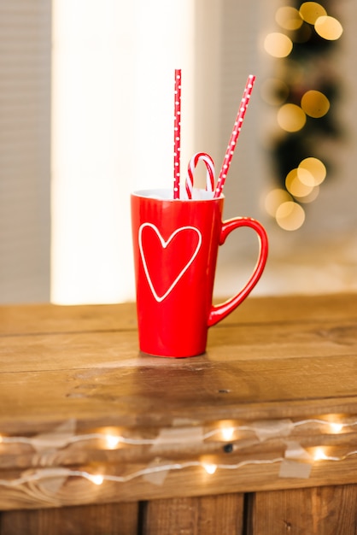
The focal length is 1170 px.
[INFO] the red and white striped straw located at 177,134 distance from lens: 1068 millimeters.
[INFO] the candy cane located at 192,170 aperture needed: 26 millimeters.
[INFO] the second striped straw located at 235,135 real width: 6 millimeters.
[INFO] estimated depth of the candy cane located at 192,170: 1104 millimeters.
